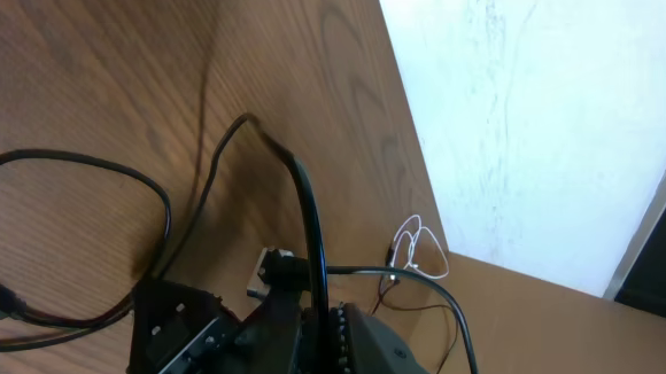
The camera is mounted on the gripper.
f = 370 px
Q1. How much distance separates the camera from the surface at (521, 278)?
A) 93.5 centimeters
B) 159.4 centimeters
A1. A)

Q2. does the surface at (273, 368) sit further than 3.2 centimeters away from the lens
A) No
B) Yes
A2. B)

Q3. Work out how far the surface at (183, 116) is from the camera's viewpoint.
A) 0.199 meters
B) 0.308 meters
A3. B)

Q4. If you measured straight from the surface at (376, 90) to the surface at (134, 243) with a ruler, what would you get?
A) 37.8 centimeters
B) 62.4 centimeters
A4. A)

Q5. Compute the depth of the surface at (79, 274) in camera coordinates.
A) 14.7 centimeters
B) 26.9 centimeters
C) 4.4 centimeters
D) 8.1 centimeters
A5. B)

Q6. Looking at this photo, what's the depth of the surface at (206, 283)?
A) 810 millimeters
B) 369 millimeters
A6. B)

